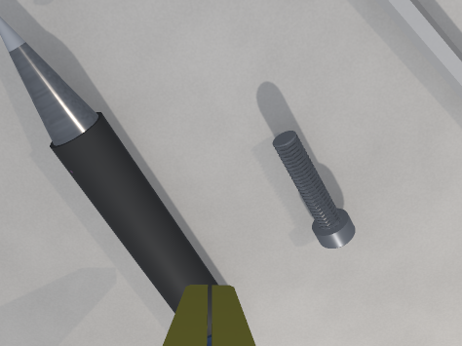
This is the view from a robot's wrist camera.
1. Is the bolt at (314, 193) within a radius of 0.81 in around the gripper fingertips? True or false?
false
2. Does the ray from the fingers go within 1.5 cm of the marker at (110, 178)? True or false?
false
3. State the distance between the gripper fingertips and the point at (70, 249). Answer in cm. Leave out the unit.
6.9
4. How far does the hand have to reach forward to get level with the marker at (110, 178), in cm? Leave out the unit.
2.8
